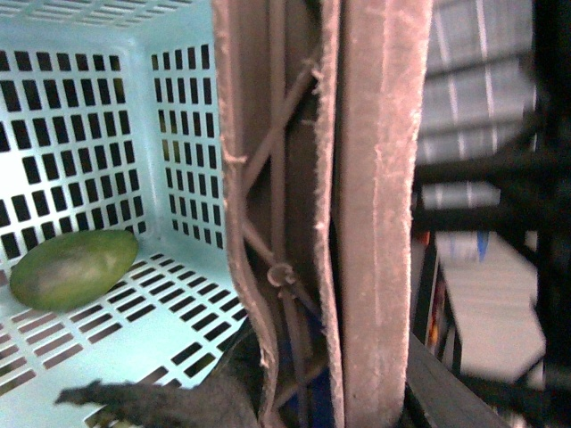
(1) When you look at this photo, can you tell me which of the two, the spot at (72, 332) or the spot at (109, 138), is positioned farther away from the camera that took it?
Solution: the spot at (109, 138)
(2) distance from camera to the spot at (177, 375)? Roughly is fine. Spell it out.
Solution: twenty-four centimetres
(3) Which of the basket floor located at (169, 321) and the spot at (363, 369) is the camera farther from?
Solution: the basket floor located at (169, 321)
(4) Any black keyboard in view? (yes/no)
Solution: no
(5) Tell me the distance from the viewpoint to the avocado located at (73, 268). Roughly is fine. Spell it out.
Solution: twenty-seven centimetres
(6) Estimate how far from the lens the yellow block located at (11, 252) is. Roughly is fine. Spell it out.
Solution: yellow block not visible
